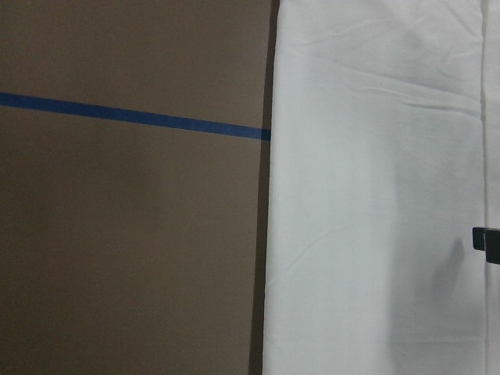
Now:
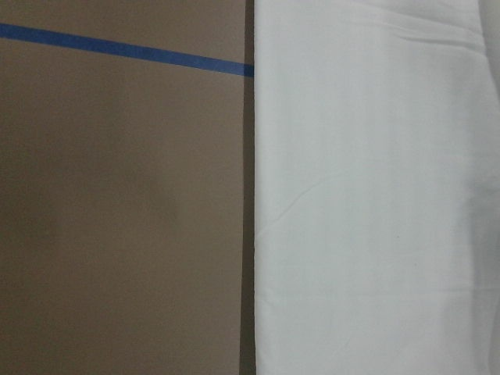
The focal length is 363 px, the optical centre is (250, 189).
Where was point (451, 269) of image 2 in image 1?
[446, 320]
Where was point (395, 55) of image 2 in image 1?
[399, 120]
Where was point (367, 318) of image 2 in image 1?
[367, 364]
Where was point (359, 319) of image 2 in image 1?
[359, 365]
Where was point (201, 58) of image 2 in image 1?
[225, 122]
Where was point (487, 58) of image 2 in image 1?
[483, 123]
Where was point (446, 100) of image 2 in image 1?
[445, 161]
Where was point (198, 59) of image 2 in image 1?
[221, 123]
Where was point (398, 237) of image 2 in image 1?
[397, 288]
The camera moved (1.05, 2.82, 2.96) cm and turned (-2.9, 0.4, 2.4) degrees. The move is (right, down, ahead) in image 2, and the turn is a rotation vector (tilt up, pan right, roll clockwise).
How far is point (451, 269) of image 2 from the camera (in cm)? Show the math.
Same point in image 1: (446, 320)
Lens distortion: small
Corrected for the turn = (446, 320) rotated by (2.9, -0.4, -2.4) degrees = (444, 291)
Parallax in y = 291 - 269 = 22 px
Pixels from centre = 291 - 189 = 102 px
Depth = (focal length * move down - pixels from centre * move ahead) / parallax = (363 * 2.82 - 102 * 2.96) / 22 = (1023.66 - 301.92) / 22 = 721.74 / 22 = 32.8 cm
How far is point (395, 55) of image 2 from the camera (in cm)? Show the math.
Same point in image 1: (399, 120)
Lens distortion: small
Corrected for the turn = (399, 120) rotated by (2.9, -0.4, -2.4) degrees = (394, 95)
Parallax in y = 95 - 55 = 40 px
Pixels from centre = 95 - 189 = -94 px
Depth = (focal length * move down - pixels from centre * move ahead) / parallax = (363 * 2.82 - (-94) * 2.96) / 40 = (1023.66 - (-278.24)) / 40 = 1301.9 / 40 = 32.5 cm
